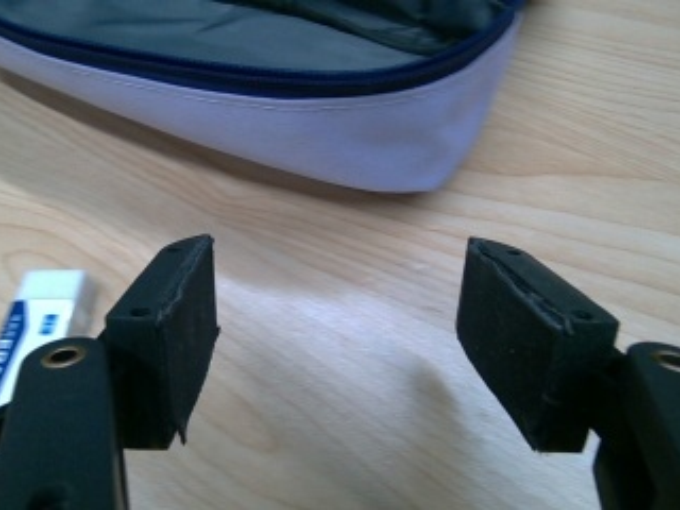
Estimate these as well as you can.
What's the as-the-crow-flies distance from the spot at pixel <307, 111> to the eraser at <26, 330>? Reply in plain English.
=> Best guess: 0.090 m.
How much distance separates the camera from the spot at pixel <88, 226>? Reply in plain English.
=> The spot at pixel <88, 226> sits about 0.144 m away.
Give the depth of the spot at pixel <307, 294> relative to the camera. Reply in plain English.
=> 0.132 m.
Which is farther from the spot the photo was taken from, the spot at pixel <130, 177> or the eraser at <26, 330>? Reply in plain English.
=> The spot at pixel <130, 177> is farther.
